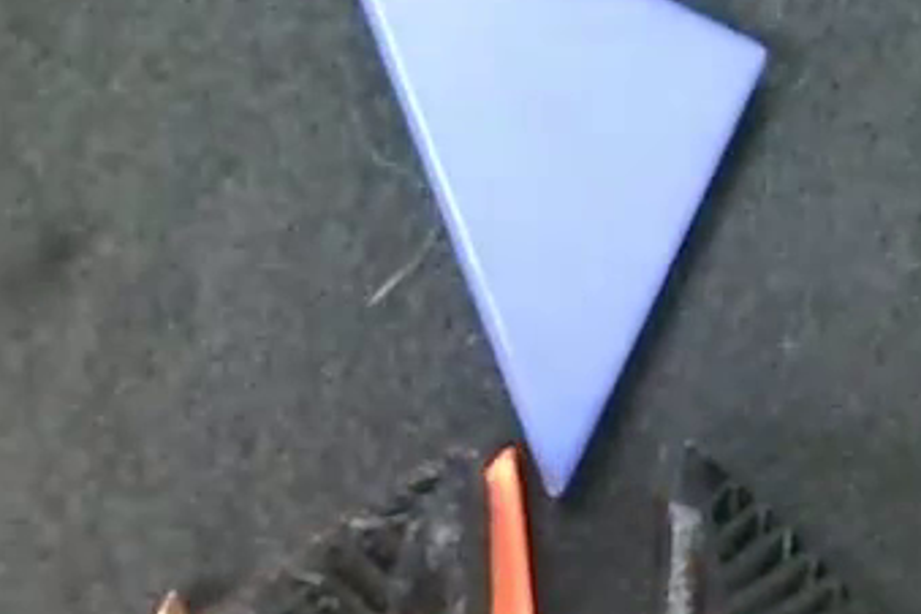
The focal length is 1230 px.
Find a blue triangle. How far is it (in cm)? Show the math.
Position in the image: (571, 104)
Edge pixels: (424, 162), (747, 40)
Size in pixels = √((747 - 424)² + (162 - 40)²) = 345 px
Physical size ≈ 3.6 cm
Depth = focal length · physical size / size in pixels = 1230 · 3.6 / 345 = 12.8 cm
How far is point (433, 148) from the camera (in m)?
0.126
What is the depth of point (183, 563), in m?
0.134
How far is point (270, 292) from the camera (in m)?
0.132
